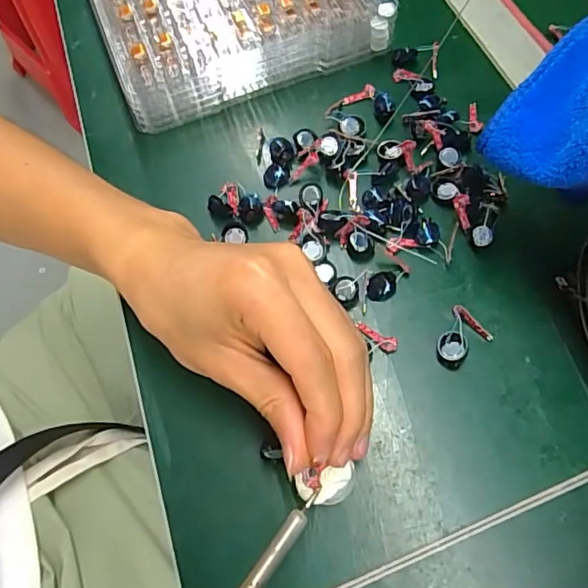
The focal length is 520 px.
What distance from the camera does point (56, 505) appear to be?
43.8 cm

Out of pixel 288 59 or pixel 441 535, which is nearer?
pixel 441 535

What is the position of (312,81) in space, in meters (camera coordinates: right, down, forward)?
(0.015, -0.157, 0.364)

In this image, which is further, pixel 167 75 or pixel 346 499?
pixel 167 75

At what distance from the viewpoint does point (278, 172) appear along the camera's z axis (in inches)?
13.08

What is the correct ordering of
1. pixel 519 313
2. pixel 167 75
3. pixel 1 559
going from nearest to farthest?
pixel 519 313
pixel 167 75
pixel 1 559

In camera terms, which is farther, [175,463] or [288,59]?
[288,59]

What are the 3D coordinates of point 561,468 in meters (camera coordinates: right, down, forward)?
(0.135, 0.085, 0.258)

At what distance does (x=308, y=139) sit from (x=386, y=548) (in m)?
0.243

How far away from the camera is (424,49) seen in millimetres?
364

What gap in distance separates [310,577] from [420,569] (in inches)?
2.00

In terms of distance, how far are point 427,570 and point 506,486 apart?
55 mm

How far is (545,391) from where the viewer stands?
273 mm

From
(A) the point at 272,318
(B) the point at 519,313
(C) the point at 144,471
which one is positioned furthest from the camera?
(C) the point at 144,471

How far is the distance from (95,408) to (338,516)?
311mm

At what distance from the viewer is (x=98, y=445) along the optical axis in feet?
1.559

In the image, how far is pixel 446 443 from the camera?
10.61 inches

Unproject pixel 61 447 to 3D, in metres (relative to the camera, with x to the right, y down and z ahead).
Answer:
(-0.194, 0.126, 0.468)

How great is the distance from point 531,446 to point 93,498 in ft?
1.146

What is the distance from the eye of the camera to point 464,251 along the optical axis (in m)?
0.307

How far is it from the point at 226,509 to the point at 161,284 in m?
0.115

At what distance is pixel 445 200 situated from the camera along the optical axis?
31.9 centimetres

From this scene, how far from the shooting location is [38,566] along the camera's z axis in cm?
41.9
